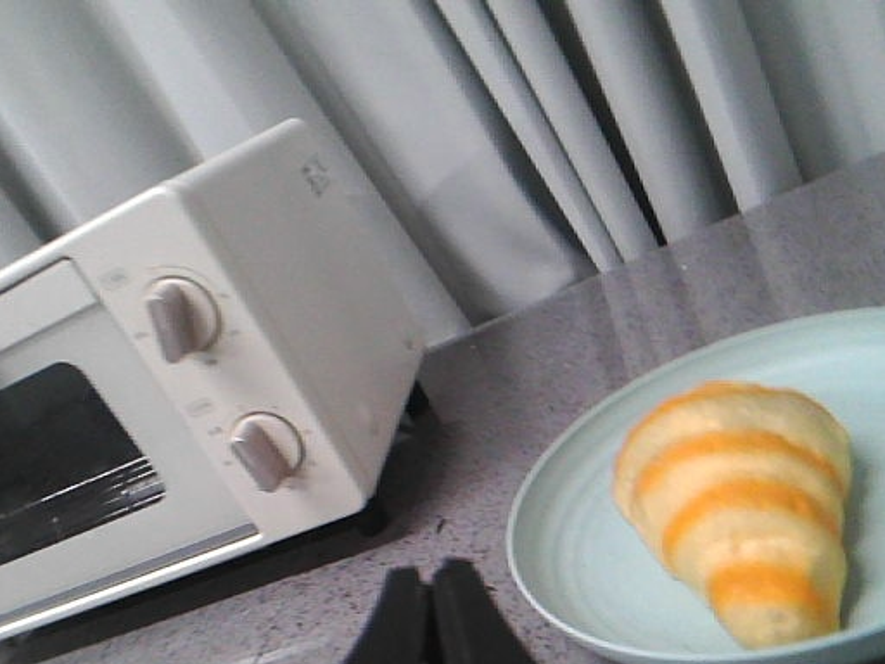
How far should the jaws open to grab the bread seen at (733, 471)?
I'd say 7.9 cm.
